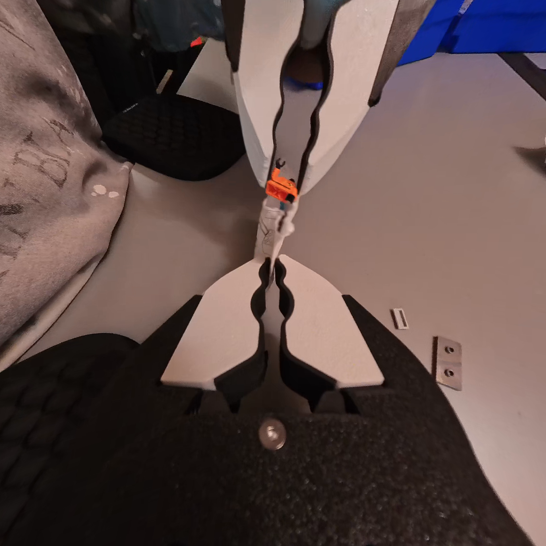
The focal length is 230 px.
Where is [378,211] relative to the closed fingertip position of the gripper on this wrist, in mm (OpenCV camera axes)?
(106, -53, 87)

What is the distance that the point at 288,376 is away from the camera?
73 millimetres

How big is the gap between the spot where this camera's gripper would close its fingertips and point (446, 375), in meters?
0.139

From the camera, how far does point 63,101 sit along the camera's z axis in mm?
198

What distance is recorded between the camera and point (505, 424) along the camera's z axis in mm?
141

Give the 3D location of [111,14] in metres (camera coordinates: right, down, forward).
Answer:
(-0.173, -0.277, 0.246)

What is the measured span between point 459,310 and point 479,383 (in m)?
0.052

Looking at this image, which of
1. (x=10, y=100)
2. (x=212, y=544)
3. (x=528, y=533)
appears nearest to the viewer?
(x=212, y=544)

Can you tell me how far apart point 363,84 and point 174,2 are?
0.261 meters

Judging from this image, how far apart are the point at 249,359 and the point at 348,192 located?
0.744 ft

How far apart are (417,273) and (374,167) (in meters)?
0.141

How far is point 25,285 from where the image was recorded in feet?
0.482

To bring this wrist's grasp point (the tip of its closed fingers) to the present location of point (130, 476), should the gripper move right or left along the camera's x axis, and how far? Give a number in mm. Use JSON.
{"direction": "left", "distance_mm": 27}

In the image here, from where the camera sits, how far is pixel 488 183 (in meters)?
0.252

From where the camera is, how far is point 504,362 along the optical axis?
0.159 m

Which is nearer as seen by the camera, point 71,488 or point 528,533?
point 71,488

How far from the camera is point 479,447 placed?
0.136m

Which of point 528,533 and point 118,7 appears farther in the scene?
point 118,7

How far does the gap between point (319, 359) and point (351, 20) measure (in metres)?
0.145

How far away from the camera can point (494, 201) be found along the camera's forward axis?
0.237 metres

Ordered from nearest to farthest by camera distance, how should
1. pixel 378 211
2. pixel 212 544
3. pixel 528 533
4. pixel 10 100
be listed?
1. pixel 212 544
2. pixel 528 533
3. pixel 10 100
4. pixel 378 211

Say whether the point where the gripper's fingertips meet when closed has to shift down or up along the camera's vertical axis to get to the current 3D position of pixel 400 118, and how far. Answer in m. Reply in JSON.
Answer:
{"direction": "up", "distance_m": 0.206}

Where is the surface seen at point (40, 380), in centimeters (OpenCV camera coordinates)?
(-13.9, 6.4, 13.7)

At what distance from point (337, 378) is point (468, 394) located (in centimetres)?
14.7

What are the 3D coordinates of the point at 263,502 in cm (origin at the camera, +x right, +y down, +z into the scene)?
(-0.2, 4.1, 4.1)

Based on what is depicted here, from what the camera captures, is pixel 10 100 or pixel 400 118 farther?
pixel 400 118

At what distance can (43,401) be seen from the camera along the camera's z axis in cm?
13.1
